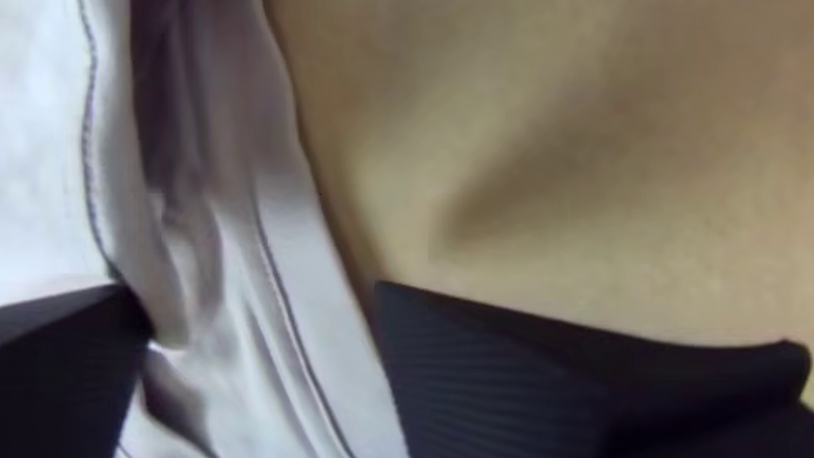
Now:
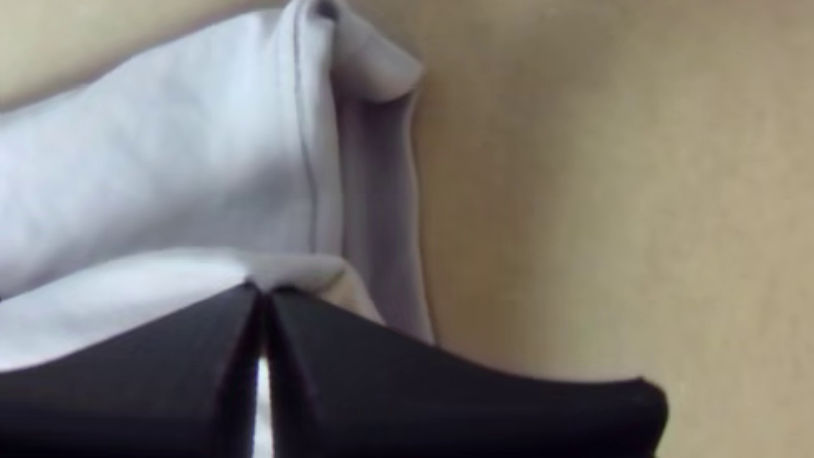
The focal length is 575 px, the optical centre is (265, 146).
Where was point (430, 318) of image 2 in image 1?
[330, 233]
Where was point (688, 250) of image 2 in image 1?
[667, 84]
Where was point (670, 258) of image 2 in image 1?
[645, 99]
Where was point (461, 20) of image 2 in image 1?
out of view
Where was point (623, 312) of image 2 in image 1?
[598, 183]
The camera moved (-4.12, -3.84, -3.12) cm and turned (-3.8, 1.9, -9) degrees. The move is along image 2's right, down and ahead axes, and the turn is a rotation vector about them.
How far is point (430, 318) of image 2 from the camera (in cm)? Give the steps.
Match in image 1: (330, 233)
Lens distortion: too large to triangulate
Estimated depth ≈ 16.6 cm
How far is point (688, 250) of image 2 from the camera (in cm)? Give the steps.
Match in image 1: (667, 84)
Lens distortion: too large to triangulate
Estimated depth ≈ 13.7 cm
